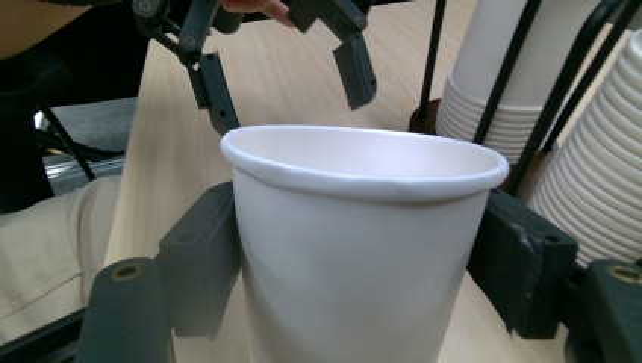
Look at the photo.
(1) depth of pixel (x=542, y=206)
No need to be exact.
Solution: 174 millimeters
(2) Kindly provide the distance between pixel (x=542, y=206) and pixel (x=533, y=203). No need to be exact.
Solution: 9 millimeters
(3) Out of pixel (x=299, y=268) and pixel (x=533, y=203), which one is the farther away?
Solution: pixel (x=533, y=203)
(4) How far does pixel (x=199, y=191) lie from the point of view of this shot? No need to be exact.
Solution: 231 millimeters
